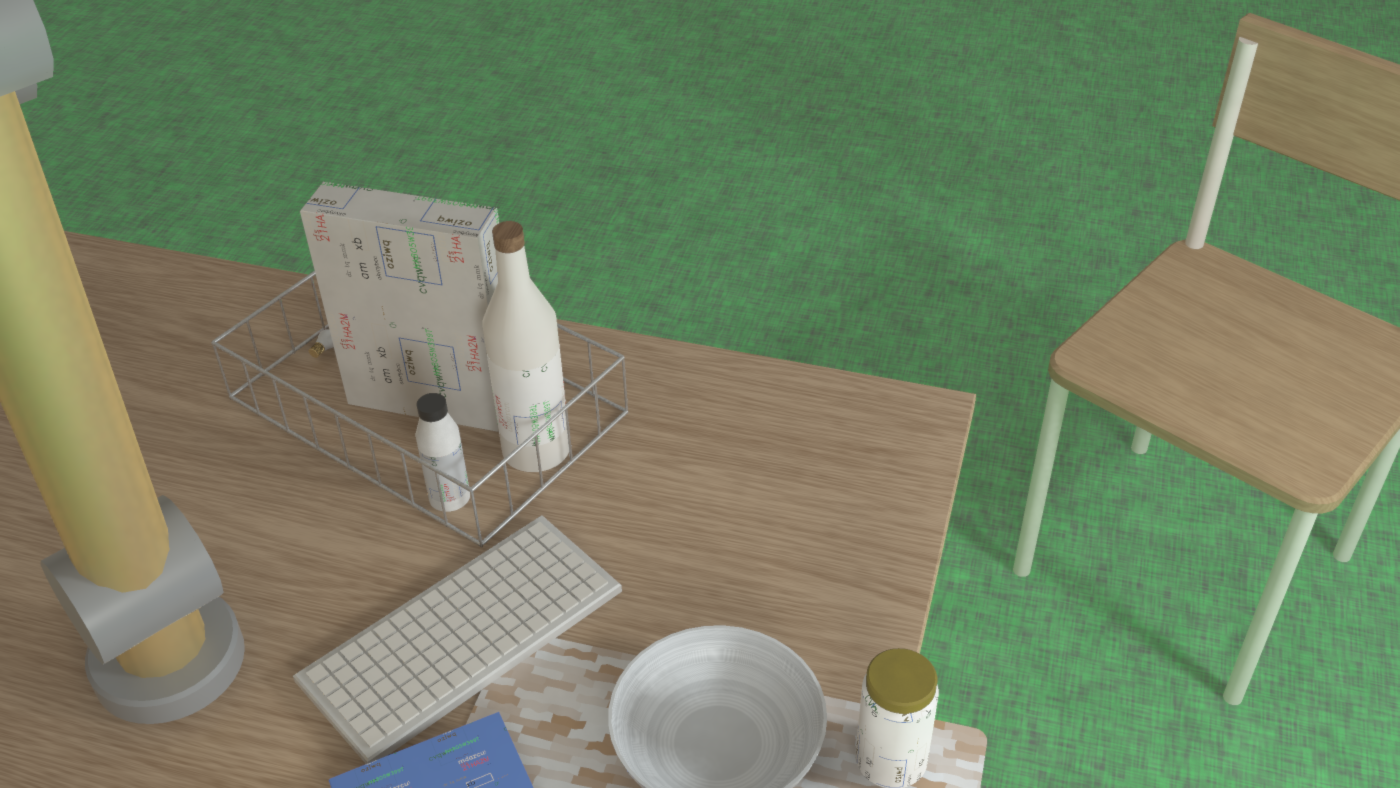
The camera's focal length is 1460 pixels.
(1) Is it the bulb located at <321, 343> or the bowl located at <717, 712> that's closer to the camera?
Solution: The bowl
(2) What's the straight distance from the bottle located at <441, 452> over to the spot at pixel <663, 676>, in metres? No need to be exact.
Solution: 0.3 m
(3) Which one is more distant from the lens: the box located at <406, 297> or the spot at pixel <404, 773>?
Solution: The box located at <406, 297>
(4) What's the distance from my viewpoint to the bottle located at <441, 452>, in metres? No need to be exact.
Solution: 1.5 m
